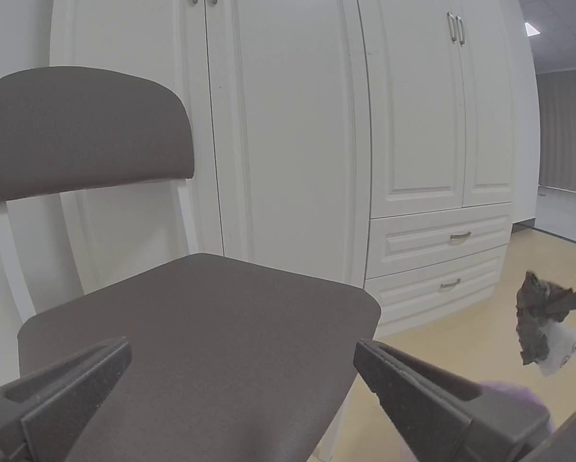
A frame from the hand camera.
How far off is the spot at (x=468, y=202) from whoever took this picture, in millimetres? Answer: 793 mm
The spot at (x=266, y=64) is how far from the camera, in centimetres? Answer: 50.0 cm
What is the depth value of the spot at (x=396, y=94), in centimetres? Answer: 61.1 cm
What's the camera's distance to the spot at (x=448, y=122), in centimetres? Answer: 68.7 cm
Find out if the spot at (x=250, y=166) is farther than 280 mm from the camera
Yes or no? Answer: yes
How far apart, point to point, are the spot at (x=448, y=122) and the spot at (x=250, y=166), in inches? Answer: 25.1 in
